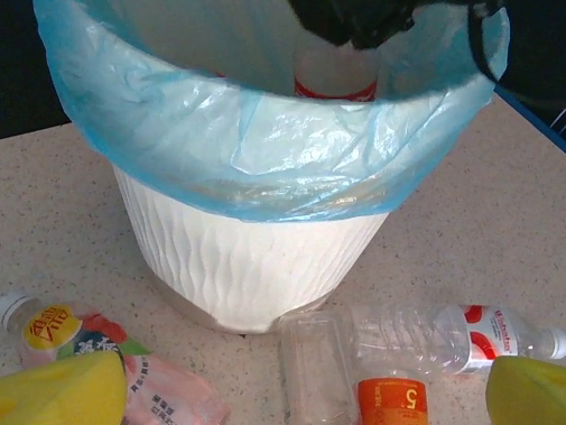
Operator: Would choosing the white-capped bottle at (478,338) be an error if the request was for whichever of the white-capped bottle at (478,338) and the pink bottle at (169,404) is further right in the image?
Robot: no
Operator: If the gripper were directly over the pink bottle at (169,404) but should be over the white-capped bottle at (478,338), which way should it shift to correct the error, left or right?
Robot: right
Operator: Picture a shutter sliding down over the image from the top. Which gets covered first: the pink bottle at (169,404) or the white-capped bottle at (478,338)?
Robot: the white-capped bottle
